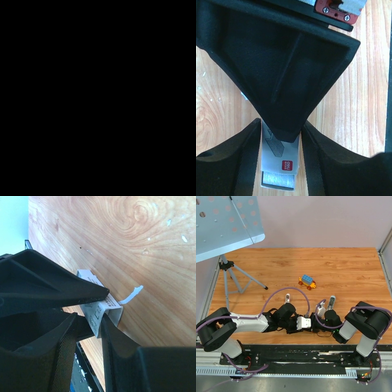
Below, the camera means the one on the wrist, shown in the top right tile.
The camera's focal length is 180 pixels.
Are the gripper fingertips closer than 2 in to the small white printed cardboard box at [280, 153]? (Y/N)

Y

